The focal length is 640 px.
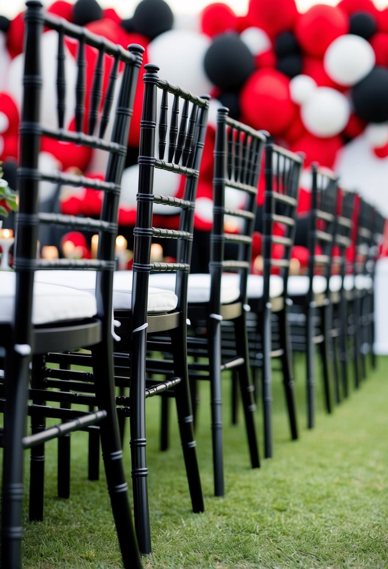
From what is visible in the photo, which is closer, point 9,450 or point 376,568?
point 9,450

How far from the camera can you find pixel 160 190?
142 cm

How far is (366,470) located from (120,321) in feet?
3.10

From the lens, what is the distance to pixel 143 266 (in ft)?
3.82

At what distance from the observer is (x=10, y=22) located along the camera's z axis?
5.33m

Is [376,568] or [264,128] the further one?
[264,128]

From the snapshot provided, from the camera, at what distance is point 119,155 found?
38.1 inches

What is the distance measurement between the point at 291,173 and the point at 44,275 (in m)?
0.87

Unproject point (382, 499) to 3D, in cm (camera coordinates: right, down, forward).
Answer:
(45, 51, 151)

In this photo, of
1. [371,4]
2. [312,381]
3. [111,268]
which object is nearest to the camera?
[111,268]

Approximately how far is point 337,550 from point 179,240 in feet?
2.22

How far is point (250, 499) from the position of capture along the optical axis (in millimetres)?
1501

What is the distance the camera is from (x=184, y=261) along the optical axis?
4.33ft

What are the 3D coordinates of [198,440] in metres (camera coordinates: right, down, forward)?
(0.02, 0.52, 2.12)

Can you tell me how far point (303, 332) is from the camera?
3.85m

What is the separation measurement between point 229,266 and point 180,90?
49cm

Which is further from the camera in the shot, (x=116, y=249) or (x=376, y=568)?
(x=116, y=249)

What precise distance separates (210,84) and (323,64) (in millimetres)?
848

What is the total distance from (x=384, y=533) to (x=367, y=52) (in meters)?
3.83

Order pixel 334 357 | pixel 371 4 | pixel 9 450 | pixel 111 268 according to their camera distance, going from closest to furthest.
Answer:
pixel 9 450
pixel 111 268
pixel 334 357
pixel 371 4

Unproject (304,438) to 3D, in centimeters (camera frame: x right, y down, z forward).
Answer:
(37, 52, 214)

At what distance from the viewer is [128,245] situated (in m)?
4.40

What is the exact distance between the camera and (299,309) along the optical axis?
4562 mm
